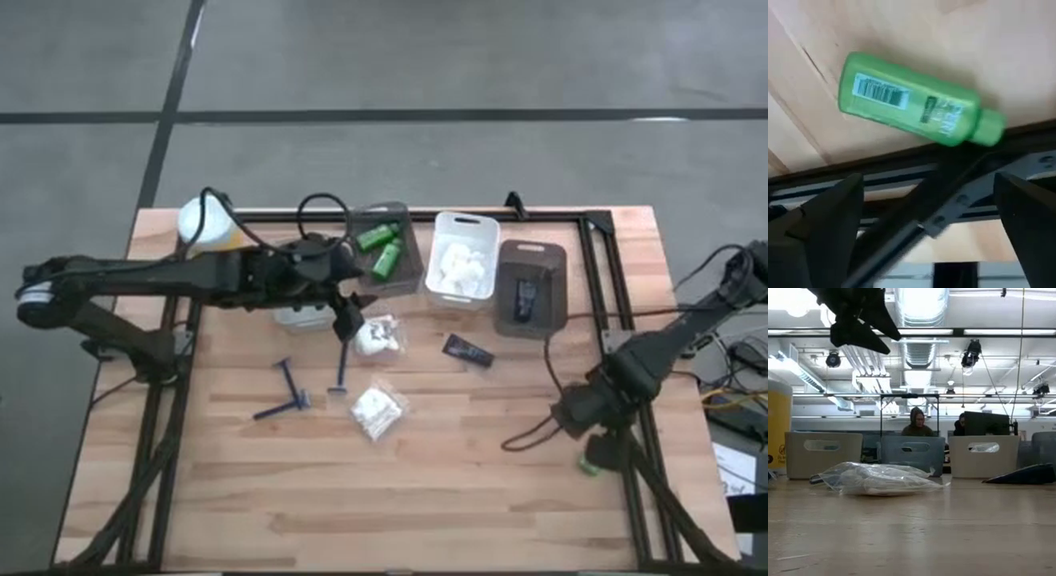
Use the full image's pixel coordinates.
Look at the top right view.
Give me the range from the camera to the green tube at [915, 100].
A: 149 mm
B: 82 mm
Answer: A
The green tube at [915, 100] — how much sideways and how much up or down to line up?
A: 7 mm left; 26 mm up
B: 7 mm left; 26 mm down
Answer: A
